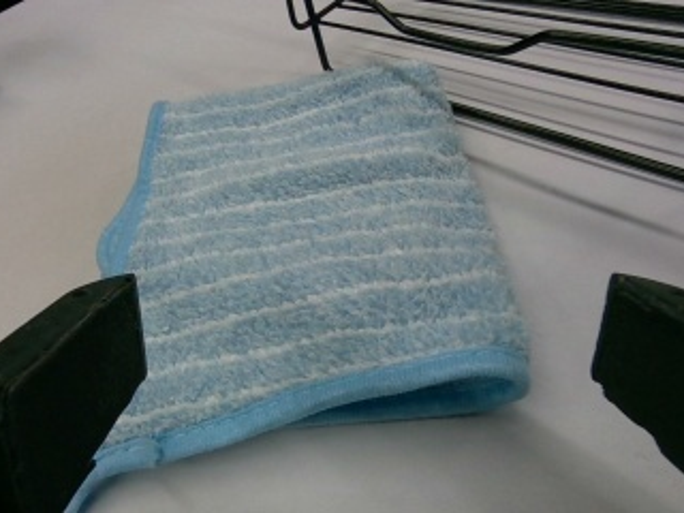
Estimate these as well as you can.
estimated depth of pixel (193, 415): 13.9 cm.
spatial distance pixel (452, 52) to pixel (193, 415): 23.0 cm.
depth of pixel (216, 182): 19.9 cm.
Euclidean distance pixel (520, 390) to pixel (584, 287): 4.7 cm.
